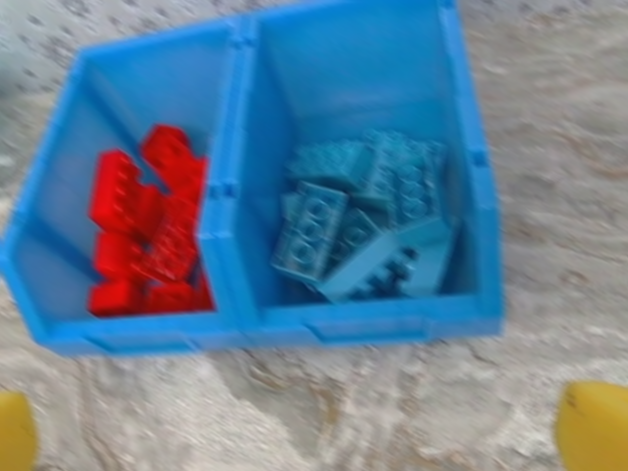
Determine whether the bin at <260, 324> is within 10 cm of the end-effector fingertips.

No

